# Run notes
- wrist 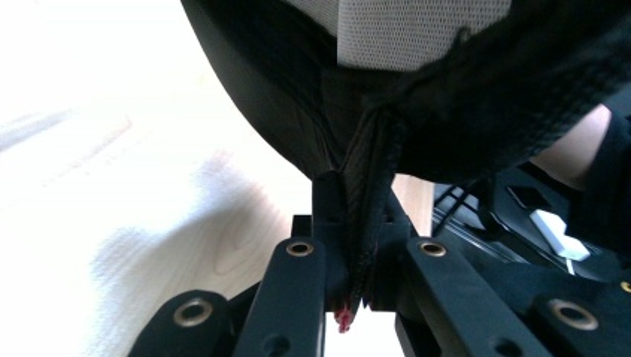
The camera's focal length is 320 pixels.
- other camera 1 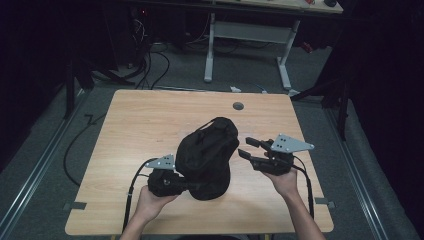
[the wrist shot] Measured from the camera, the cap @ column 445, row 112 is 6.5cm away.
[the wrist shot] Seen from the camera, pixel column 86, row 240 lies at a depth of 21.3cm.
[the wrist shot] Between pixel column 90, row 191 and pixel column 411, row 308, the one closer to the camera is pixel column 411, row 308.
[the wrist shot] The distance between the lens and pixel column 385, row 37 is 7.0cm.
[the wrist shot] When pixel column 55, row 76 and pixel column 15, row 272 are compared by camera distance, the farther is pixel column 55, row 76.
